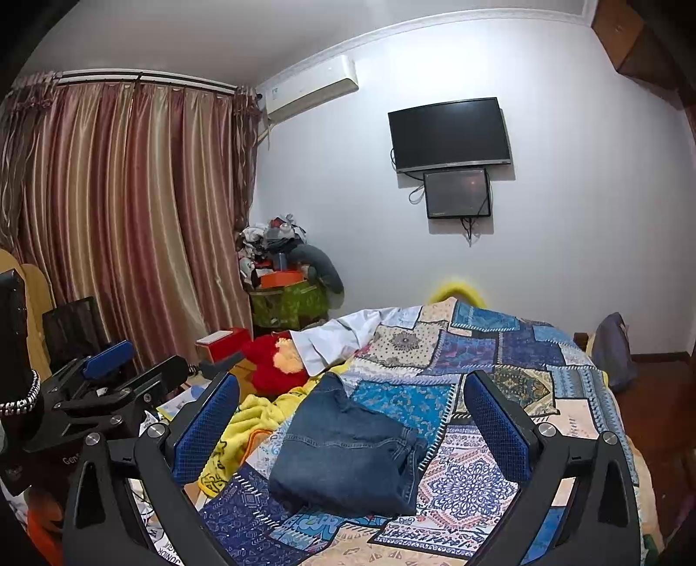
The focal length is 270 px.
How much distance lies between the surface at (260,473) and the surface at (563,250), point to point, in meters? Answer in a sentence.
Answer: The distance from the surface at (260,473) to the surface at (563,250) is 1.81 m.
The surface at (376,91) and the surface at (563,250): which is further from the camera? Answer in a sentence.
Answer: Of the surface at (376,91) and the surface at (563,250), the one farther from the camera is the surface at (376,91).
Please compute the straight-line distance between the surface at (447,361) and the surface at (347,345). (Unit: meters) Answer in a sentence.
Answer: As the crow flies, the surface at (447,361) to the surface at (347,345) is 0.36 m.
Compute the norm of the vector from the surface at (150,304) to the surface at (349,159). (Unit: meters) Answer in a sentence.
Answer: The 3D distance between the surface at (150,304) and the surface at (349,159) comes to 1.74 m.
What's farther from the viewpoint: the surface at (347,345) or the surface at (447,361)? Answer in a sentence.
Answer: Depth comparison of the surface at (347,345) and the surface at (447,361): the farther is the surface at (347,345).
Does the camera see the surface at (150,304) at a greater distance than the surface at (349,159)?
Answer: no
